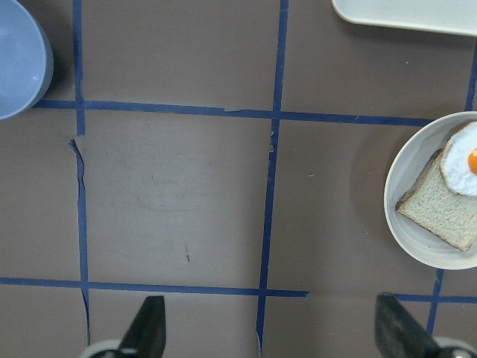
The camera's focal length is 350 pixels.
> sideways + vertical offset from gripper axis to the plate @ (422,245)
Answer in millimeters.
right 226 mm, down 62 mm
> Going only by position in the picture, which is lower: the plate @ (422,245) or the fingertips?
the fingertips
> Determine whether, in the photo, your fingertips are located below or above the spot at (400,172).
below
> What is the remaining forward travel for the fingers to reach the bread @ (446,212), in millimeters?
278 mm
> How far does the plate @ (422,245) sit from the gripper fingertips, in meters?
0.374 m
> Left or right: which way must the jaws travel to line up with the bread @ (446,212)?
right
